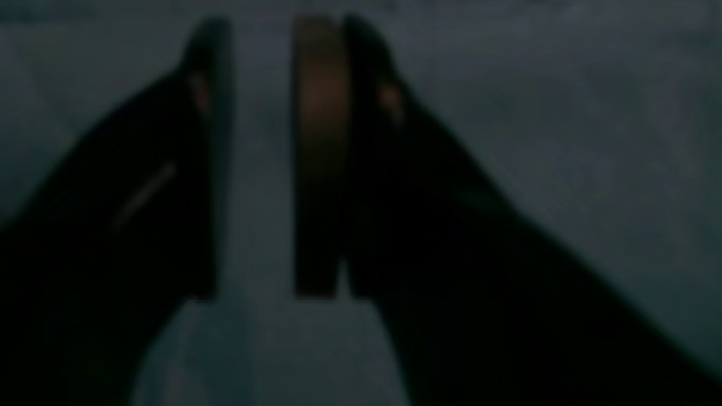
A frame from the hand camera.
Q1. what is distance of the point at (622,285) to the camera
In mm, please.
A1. Roughly 187 mm from the viewpoint.

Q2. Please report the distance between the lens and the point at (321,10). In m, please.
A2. Maybe 0.184 m.

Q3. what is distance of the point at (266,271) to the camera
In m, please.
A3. Maybe 0.194 m.

